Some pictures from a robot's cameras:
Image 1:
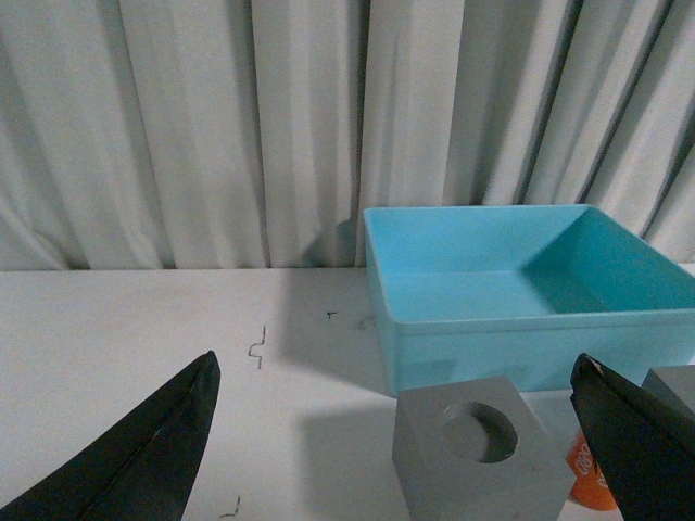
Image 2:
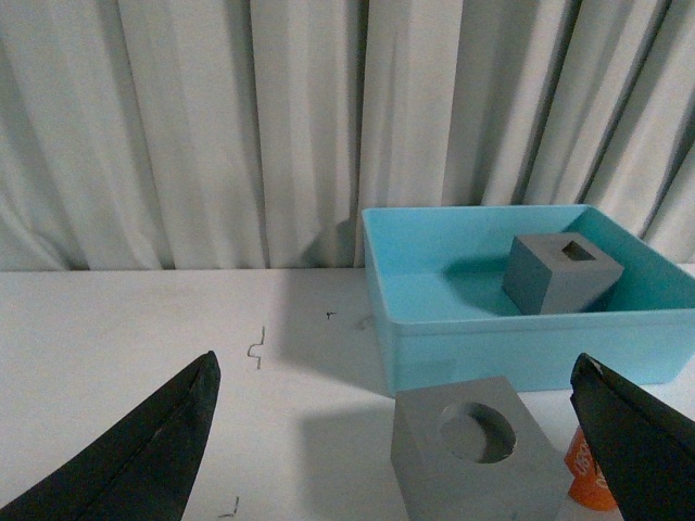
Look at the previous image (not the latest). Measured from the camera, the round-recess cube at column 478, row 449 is 296 mm away.
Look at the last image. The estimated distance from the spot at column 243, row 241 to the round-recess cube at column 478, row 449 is 415 mm.
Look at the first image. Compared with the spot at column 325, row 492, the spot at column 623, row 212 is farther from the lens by 260 mm.
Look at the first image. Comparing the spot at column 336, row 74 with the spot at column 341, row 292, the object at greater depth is the spot at column 341, row 292.
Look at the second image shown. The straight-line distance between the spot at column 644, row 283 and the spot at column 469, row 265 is 207 mm.
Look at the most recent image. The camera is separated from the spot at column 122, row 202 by 552 mm.
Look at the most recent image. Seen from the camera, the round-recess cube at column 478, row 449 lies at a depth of 297 mm.
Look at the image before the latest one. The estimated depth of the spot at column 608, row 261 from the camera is 544 mm.
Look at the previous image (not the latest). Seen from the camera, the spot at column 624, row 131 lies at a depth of 534 mm.
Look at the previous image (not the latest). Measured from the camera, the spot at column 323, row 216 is 577 mm away.
